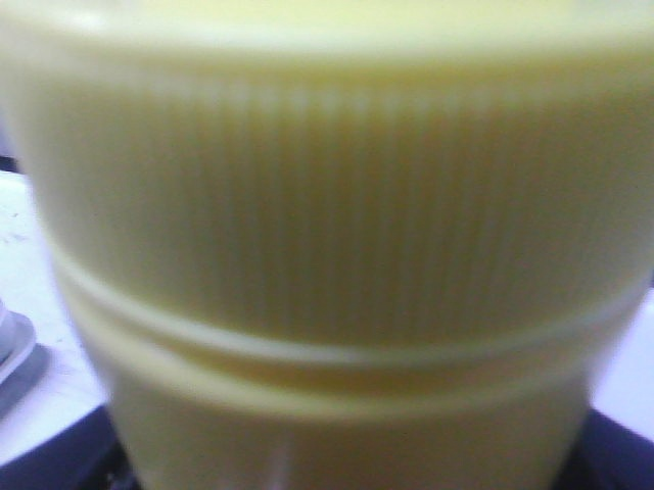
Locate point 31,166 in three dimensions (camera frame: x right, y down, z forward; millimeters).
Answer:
(-68, -15, 118)

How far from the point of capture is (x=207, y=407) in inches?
3.31

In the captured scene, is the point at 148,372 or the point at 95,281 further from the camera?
the point at 95,281

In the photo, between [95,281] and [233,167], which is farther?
[95,281]

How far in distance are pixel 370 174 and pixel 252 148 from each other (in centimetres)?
1.9

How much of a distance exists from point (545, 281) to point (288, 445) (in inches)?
1.92

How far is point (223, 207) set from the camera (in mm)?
78

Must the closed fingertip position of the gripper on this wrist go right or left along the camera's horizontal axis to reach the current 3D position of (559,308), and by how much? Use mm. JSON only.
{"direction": "right", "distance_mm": 37}

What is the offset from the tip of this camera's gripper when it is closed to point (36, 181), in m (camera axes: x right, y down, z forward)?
(-0.070, -0.044, 0.002)

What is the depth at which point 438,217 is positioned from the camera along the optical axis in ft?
0.241

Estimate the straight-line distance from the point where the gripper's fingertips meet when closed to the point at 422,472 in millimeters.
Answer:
45

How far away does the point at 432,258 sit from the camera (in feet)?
0.244

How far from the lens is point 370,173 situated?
72 millimetres

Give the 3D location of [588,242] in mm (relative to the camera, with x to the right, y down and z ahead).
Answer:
(45, 2, 86)

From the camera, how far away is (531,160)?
0.254 ft

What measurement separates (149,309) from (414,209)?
4.9 centimetres

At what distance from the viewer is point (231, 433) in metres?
0.079

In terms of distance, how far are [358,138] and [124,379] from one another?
4.8cm

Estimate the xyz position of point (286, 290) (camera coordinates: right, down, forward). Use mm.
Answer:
(-6, 9, 75)

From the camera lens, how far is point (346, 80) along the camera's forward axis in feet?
0.257

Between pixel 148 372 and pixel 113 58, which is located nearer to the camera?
pixel 148 372

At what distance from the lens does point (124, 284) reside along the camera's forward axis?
0.095 m

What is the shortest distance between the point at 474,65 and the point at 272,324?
5.1 centimetres

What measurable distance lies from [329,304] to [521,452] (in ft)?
0.106
